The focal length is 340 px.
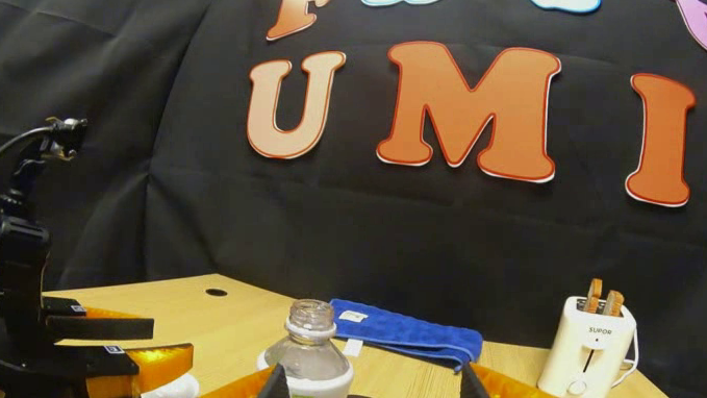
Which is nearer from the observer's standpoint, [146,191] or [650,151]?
[650,151]

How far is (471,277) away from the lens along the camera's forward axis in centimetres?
59.8

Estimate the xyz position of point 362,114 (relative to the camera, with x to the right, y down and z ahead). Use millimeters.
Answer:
(19, -211, 708)

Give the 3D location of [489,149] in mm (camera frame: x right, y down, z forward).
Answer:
(255, -110, 586)

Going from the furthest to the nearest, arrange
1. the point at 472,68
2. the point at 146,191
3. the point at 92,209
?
the point at 146,191 → the point at 92,209 → the point at 472,68

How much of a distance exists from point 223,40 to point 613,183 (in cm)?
118.4

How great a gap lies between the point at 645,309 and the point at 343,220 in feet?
2.239

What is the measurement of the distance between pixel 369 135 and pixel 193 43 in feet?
2.897

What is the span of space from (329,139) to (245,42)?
529 millimetres

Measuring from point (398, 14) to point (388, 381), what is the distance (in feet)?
2.866

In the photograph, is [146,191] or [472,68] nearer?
[472,68]

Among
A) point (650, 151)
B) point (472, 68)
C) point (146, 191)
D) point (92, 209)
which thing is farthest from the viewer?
point (146, 191)

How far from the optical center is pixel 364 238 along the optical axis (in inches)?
27.31

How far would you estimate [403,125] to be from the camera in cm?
66.5

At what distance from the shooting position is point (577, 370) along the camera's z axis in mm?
334

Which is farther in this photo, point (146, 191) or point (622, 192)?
point (146, 191)

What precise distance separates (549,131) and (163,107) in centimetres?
111.2

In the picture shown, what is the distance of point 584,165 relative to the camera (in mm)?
504

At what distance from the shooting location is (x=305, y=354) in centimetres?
17.9

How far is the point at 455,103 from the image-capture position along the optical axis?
62.0 centimetres

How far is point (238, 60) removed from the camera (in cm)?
90.2

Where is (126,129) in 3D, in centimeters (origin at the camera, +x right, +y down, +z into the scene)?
(-70.3, -25.8, 83.6)

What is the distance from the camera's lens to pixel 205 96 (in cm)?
94.8
